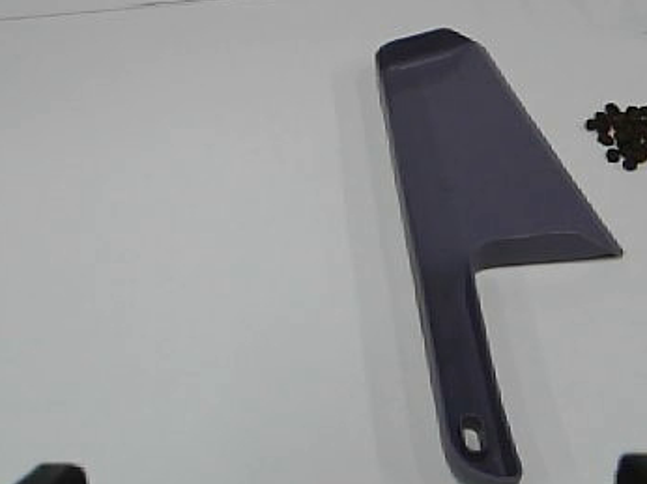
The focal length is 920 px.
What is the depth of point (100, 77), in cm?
61.6
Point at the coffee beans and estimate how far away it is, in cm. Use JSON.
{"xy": [627, 131], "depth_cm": 56.6}
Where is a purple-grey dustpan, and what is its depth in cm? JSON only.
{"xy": [472, 156], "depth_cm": 55.1}
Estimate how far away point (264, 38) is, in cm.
64.4
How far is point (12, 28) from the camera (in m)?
0.655
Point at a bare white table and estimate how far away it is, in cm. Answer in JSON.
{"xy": [126, 286], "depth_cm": 49.1}
